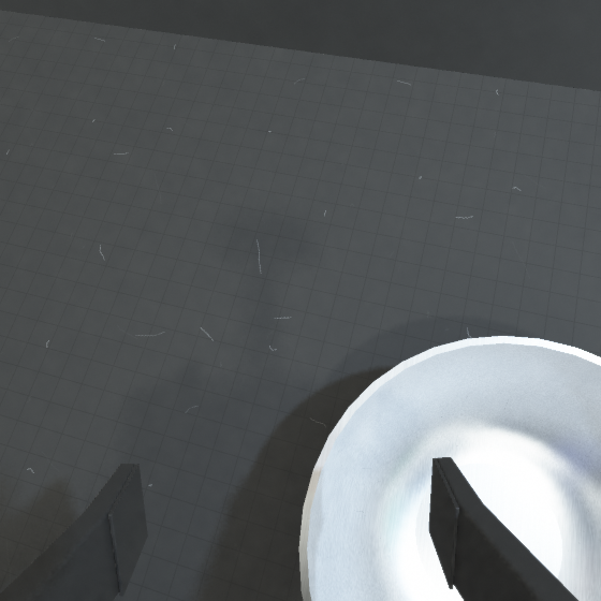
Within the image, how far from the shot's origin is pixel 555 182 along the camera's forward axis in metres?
0.28

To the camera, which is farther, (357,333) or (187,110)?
(187,110)

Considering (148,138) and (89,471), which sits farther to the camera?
(148,138)

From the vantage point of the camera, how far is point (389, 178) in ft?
0.96

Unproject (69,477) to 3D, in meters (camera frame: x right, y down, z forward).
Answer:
(-0.119, 0.091, 0.255)

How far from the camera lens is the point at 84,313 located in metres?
0.28

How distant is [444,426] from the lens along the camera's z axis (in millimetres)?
234

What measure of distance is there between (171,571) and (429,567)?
121 mm

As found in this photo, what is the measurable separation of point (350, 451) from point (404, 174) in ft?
0.54

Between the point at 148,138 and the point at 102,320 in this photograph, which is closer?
the point at 102,320

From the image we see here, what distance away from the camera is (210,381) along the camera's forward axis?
26.3cm

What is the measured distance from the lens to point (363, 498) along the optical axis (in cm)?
22.1

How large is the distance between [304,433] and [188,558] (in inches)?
3.17

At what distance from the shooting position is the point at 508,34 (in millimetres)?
558

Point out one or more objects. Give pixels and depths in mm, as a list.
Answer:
- bowl (499, 442): 234 mm

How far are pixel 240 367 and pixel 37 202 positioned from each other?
0.566 ft

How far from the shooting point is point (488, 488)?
23.0 cm

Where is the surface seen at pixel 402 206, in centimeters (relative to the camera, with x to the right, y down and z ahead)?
(5.9, -5.4, 28.5)
